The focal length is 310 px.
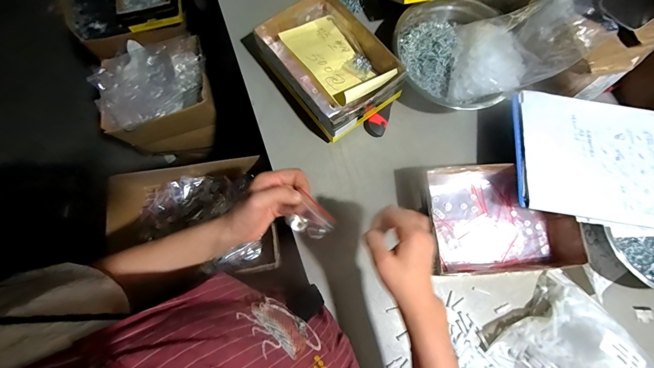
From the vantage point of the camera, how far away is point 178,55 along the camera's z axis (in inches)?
35.13

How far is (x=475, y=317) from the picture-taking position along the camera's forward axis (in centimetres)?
53.1

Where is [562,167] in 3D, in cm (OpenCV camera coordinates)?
(40.1, -2.8, 52.5)

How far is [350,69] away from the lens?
1.962ft

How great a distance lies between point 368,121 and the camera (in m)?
0.60

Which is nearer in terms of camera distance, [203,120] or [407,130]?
[407,130]

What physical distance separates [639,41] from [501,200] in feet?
1.07

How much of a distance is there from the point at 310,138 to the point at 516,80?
39.5 cm

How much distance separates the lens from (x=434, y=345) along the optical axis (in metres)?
0.35

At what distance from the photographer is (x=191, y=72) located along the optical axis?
2.890 ft

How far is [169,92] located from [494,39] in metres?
0.82

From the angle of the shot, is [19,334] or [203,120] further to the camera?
[203,120]

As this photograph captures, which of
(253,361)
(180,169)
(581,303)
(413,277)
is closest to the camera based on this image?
(253,361)

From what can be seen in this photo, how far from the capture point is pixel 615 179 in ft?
1.70

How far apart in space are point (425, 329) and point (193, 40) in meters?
0.96

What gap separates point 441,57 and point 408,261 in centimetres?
43.3

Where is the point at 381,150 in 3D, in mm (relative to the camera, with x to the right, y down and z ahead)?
(107, -66, 603)

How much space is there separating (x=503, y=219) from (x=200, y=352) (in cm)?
51.3

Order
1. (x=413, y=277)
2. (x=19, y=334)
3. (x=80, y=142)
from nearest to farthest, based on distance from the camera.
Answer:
1. (x=19, y=334)
2. (x=413, y=277)
3. (x=80, y=142)

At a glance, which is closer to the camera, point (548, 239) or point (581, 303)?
point (581, 303)

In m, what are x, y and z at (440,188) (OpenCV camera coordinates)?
(0.209, 0.008, 0.565)

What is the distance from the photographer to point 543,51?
52.5 centimetres

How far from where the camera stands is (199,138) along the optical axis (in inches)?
40.75
